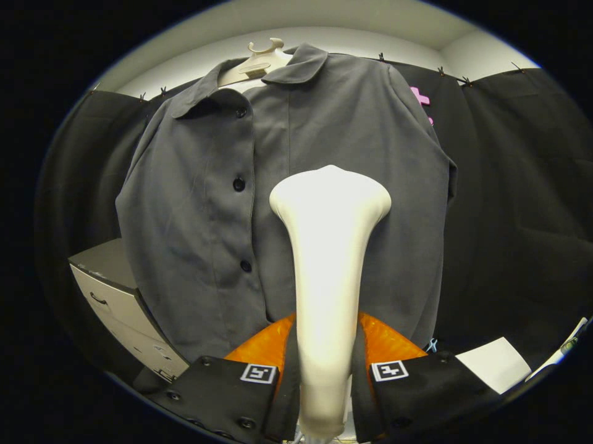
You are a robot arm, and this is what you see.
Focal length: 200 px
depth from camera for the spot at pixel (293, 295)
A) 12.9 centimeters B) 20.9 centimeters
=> B)
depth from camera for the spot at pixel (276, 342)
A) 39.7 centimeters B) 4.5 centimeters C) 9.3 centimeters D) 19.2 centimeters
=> C)
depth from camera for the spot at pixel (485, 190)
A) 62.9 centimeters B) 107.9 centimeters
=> A)
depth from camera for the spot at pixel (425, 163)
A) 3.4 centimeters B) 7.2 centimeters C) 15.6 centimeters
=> C)
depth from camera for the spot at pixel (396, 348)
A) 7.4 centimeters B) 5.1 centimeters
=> A)
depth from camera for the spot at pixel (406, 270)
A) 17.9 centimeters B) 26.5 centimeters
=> A)
